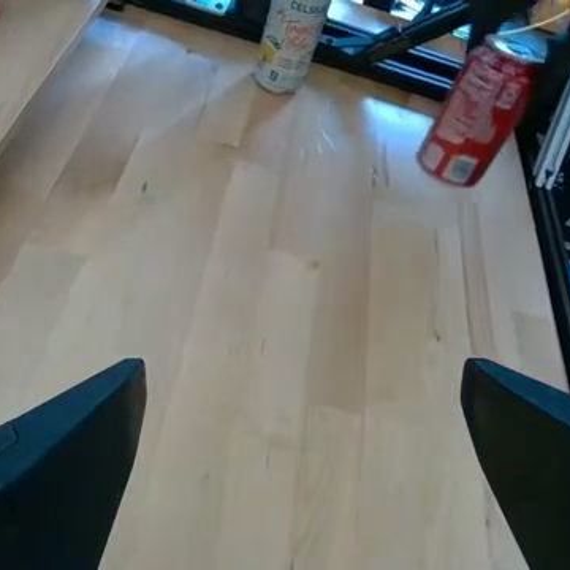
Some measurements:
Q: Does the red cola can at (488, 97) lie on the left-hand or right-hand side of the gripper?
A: right
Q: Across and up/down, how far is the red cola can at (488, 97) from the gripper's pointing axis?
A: right: 193 mm / up: 62 mm
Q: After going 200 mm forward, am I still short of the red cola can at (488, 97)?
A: yep
